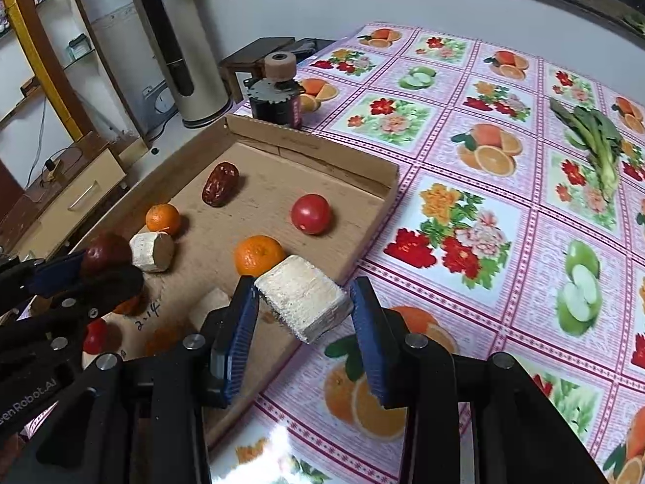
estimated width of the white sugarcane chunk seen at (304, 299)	3.2 centimeters
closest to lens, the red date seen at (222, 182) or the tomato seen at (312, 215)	the tomato
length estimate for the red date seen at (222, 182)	4.3 centimeters
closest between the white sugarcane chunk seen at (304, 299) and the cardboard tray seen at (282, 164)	the white sugarcane chunk
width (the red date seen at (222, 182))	2.8 centimeters
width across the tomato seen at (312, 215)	3.0 centimeters
